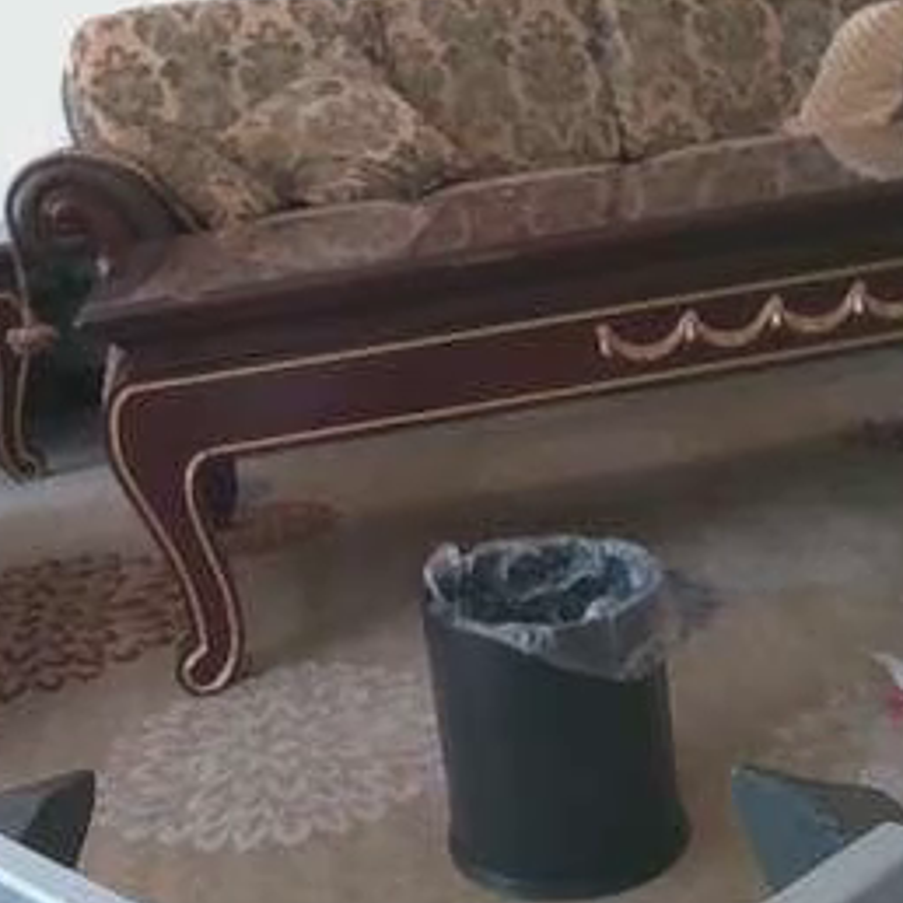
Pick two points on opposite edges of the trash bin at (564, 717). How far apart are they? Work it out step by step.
Real span: about 20.4 cm
Edges: (437, 725), (668, 711)
Span in pixels = sqrt((668 - 437)^2 + (725 - 711)^2) = 231 px
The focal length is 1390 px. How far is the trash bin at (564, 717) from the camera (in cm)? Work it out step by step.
Depth = focal length * real span / span in pixels = 1390 * 20.4 / 231 = 122.8 cm
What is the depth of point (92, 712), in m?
1.769
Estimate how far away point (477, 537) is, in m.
2.190
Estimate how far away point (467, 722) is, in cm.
121.2
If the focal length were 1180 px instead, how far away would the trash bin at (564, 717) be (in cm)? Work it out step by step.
Depth = focal length * real span / span in pixels = 1180 * 20.4 / 231 = 104.2 cm
